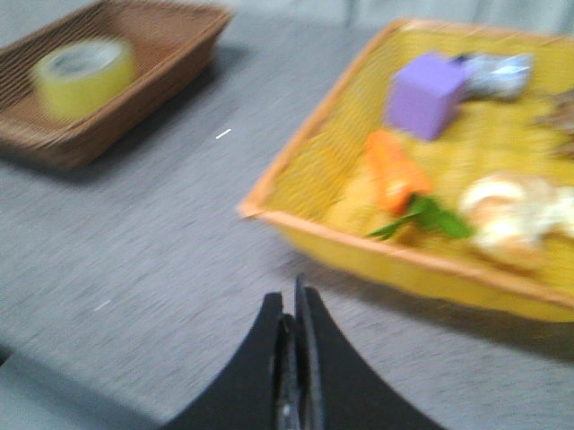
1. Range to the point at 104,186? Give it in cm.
46.7
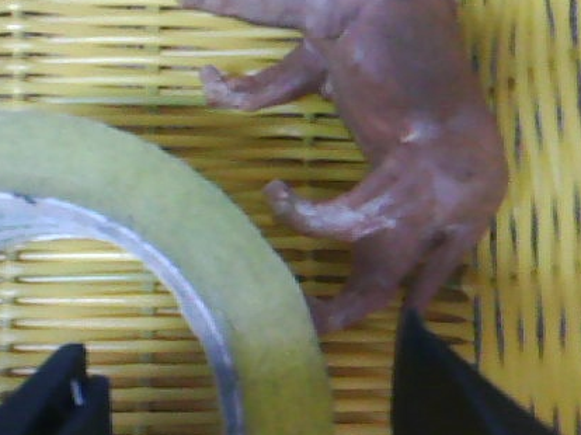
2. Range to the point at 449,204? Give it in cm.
14.6
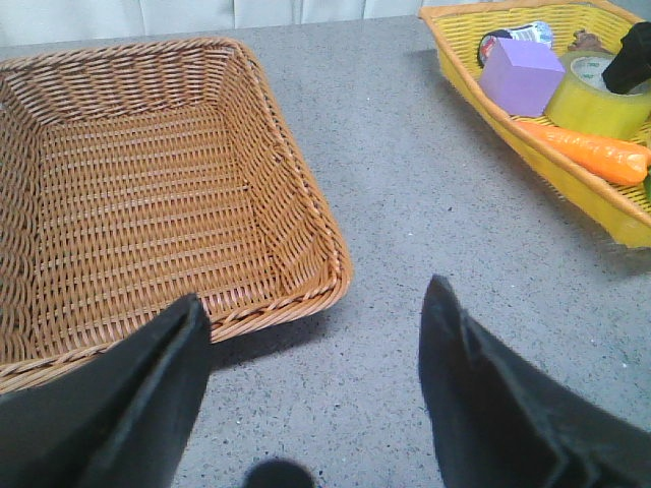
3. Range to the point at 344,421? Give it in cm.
31.9
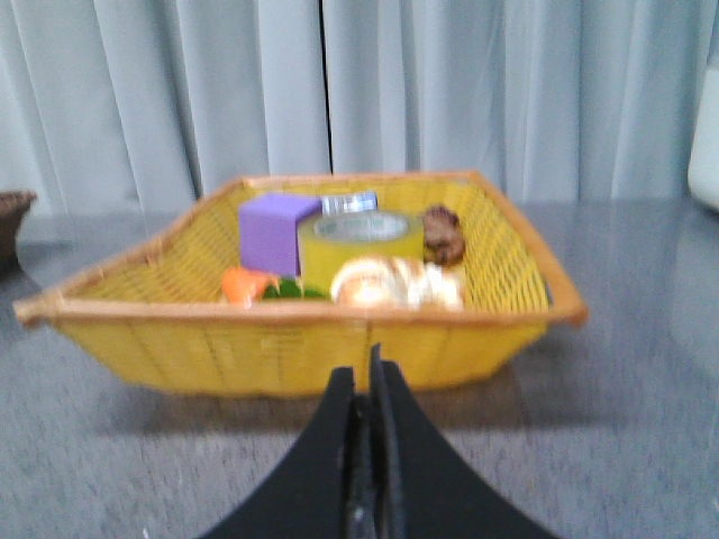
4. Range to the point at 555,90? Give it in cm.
70.6
